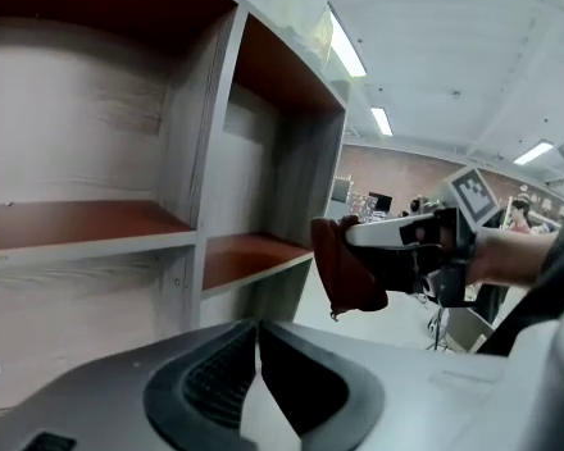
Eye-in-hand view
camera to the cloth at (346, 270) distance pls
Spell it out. twenty-two centimetres
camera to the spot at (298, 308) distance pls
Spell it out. forty-one centimetres
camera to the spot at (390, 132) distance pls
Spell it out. three hundred sixty-eight centimetres
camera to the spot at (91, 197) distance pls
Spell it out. sixteen centimetres
